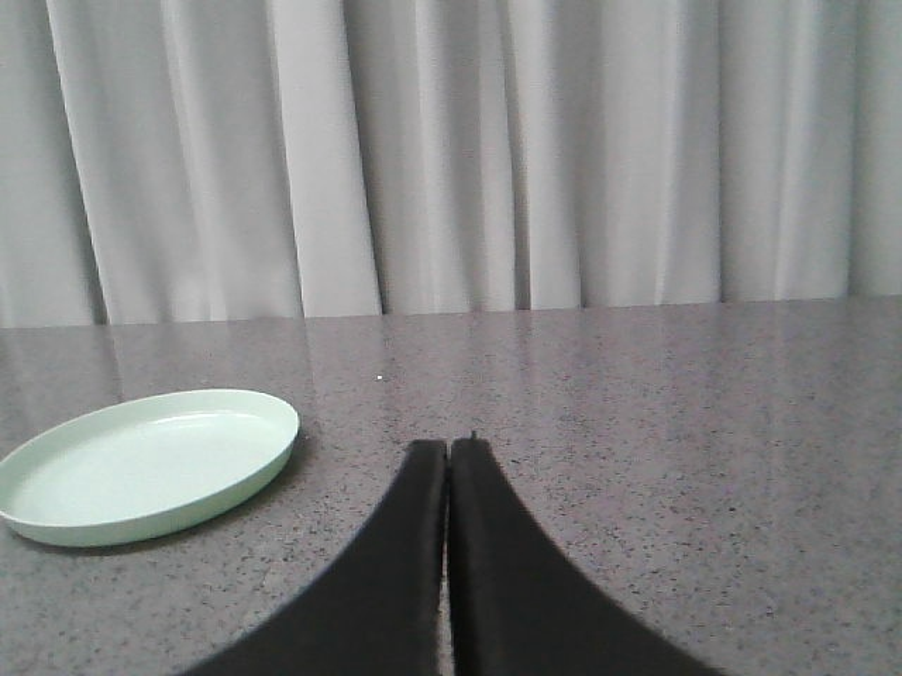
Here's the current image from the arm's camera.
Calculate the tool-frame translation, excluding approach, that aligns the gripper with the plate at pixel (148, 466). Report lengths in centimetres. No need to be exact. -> 19 centimetres left and 19 centimetres down
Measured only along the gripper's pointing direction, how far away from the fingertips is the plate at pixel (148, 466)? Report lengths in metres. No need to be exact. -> 0.29 metres
